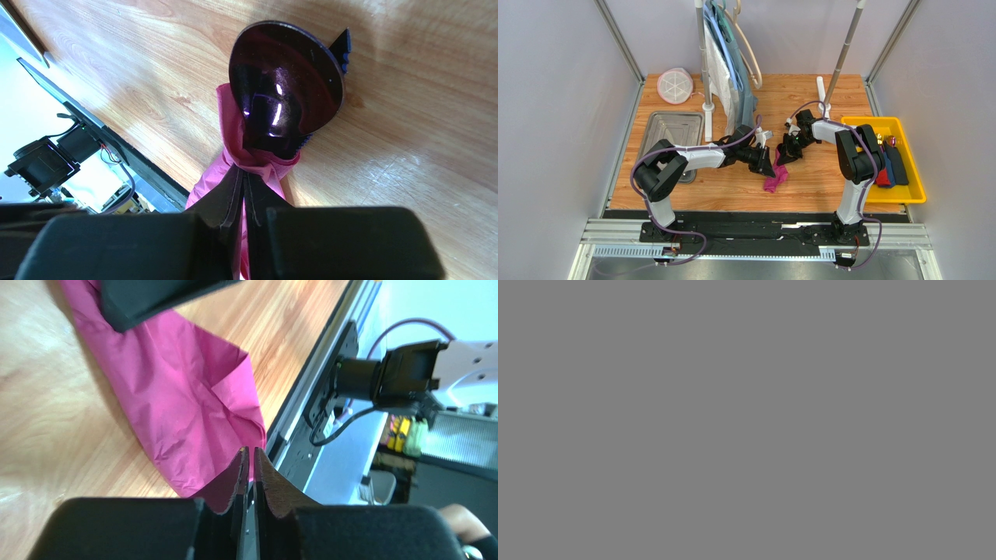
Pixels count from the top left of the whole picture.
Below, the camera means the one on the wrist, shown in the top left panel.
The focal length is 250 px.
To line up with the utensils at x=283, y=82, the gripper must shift right.
